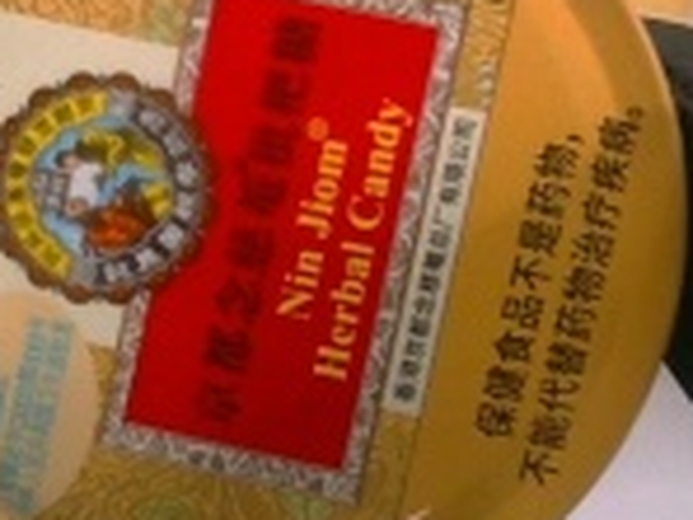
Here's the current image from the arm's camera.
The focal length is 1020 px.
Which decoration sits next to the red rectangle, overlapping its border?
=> A round, scalloped emblem with a colourful picture in its middle overlaps the red rectangle's border.
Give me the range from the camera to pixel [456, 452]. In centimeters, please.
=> Around 7.8 cm
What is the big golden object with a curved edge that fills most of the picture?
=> It is a round gold tin of Nin Jiom Herbal Candy.
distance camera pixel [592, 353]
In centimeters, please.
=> Around 7.9 cm
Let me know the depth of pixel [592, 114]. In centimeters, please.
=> Around 7.7 cm
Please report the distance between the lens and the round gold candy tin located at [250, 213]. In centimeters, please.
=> Around 7.4 cm
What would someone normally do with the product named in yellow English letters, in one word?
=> Eating
